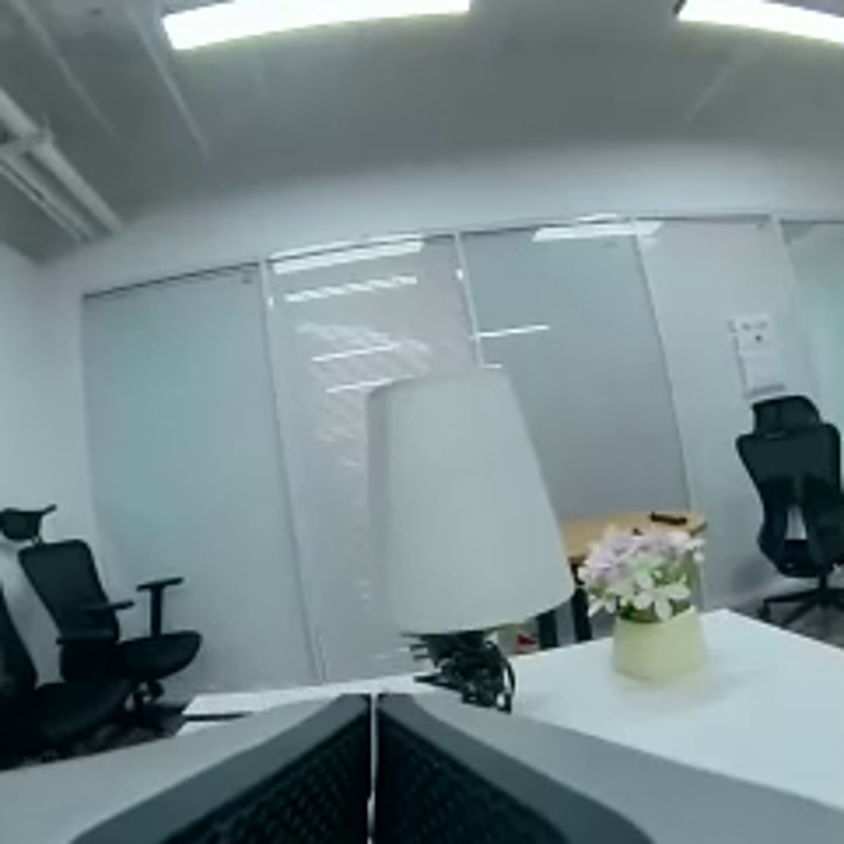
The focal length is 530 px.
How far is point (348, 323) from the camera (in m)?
2.729
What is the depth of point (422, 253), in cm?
275.8
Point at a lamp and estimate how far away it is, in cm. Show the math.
Location: (457, 495)
Endpoints: (380, 563), (553, 519)
Span in the image = sqrt((553 - 380)^2 + (563 - 519)^2) = 179 px
Actual span ≈ 12.1 cm
Distance from the camera = focal length * actual span / span in the image = 530 * 12.1 / 179 = 35.8 cm
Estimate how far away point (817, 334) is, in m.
2.732
